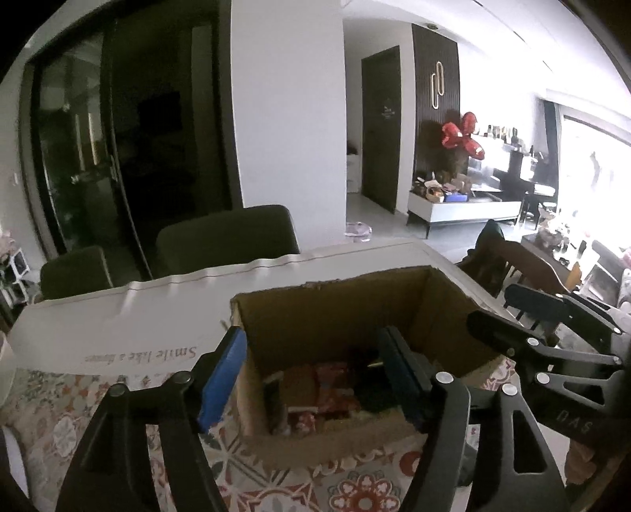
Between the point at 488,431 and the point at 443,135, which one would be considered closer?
the point at 488,431

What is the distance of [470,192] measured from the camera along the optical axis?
2199 mm

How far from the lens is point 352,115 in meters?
3.090

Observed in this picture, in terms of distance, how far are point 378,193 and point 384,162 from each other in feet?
1.506

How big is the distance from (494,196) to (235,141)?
307.8 cm

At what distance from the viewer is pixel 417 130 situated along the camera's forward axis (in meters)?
1.999

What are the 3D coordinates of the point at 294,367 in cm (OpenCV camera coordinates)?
(-2.4, 13.1, 30.0)

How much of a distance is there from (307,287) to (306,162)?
114.2cm

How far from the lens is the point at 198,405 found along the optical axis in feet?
0.206

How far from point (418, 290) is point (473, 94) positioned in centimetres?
313.6

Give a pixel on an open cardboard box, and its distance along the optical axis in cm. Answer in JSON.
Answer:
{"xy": [335, 311], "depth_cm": 26.6}

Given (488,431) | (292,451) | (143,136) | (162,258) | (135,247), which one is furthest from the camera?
(135,247)

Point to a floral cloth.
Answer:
(355, 485)

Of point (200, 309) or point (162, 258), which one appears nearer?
point (200, 309)

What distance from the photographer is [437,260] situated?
0.556 m

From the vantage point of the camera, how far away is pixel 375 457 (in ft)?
0.686

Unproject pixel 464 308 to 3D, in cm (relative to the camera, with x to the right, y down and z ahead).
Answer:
(16.2, 4.4, 22.0)

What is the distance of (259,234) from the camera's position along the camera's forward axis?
597mm

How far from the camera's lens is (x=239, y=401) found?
14.5cm
